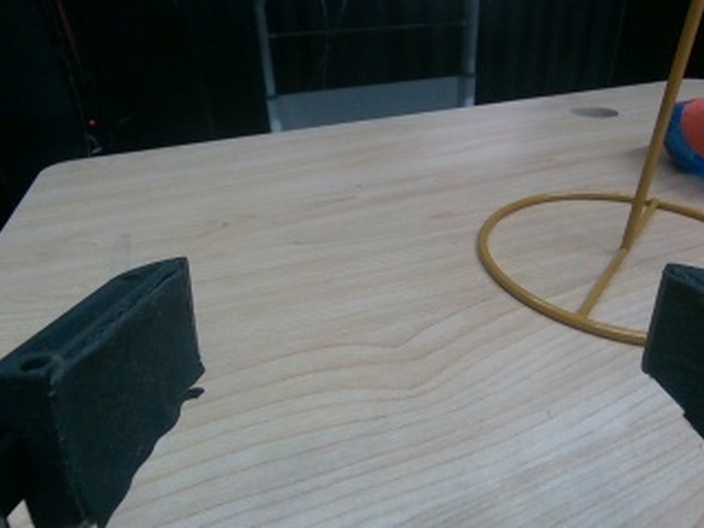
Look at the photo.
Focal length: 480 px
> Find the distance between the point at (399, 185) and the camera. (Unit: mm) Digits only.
362
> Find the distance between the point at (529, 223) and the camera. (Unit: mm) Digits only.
297
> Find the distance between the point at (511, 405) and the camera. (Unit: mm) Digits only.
174
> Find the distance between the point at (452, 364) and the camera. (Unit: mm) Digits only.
195
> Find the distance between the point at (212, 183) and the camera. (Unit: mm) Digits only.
391
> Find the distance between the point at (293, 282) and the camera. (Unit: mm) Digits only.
257
